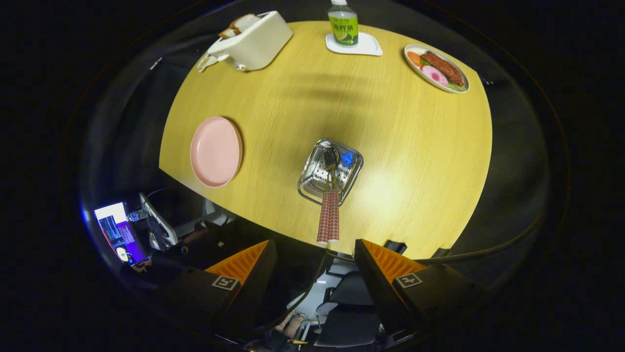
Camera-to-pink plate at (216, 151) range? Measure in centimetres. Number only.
37.1
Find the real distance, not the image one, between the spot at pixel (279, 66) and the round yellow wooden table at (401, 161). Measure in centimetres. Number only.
39.8
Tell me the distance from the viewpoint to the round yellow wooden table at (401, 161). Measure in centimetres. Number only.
28.0
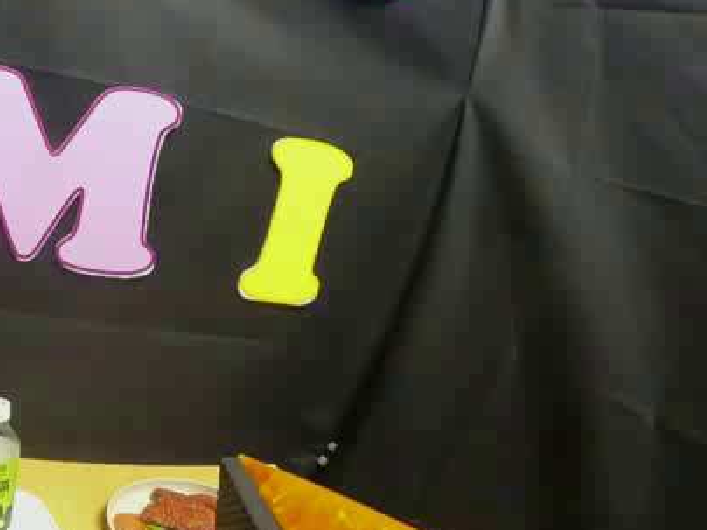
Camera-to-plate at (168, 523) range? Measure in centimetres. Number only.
59.1
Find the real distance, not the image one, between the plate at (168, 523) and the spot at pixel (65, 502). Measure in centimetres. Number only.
15.5
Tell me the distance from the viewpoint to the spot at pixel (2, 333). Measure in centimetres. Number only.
65.9
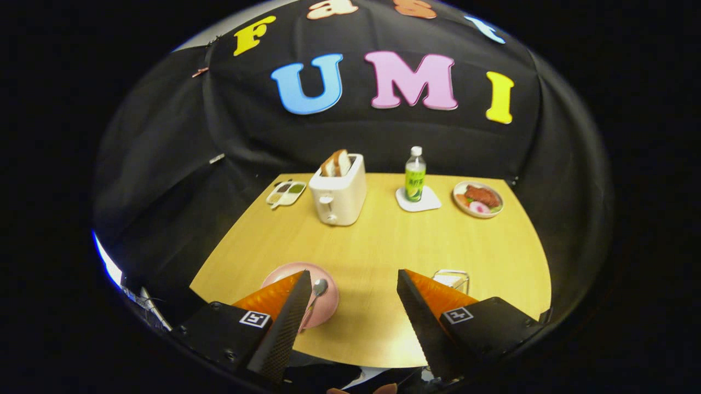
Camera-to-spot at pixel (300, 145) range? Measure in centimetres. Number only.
75.3
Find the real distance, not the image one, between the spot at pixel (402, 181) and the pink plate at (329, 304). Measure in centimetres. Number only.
59.2
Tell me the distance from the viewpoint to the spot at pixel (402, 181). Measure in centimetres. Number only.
72.6
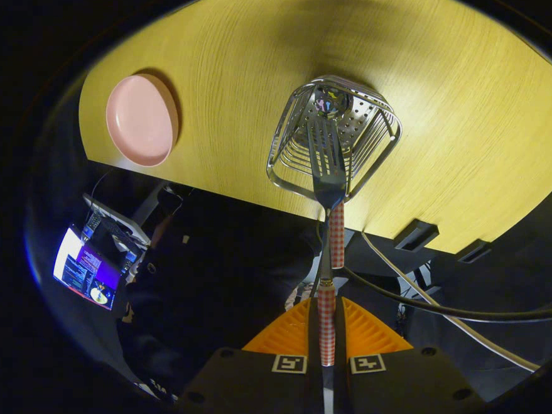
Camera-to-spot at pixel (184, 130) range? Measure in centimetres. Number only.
27.9
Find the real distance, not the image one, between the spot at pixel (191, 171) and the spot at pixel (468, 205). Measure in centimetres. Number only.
46.4
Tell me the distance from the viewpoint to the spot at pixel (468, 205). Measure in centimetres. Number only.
20.7
